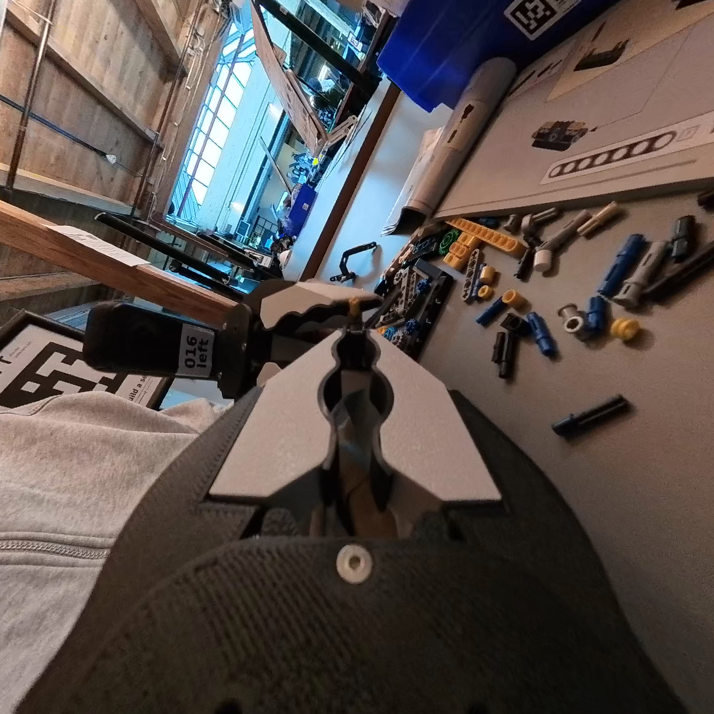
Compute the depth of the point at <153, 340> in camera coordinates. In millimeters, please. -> Around 204 mm.
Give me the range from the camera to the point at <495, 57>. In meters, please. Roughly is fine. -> Around 0.24 m.
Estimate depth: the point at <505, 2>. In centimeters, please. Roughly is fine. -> I'd say 20 cm.
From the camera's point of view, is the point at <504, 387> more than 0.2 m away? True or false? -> False.
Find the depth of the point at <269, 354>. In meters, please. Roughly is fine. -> That's 0.23 m.
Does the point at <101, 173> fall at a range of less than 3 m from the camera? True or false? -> False.
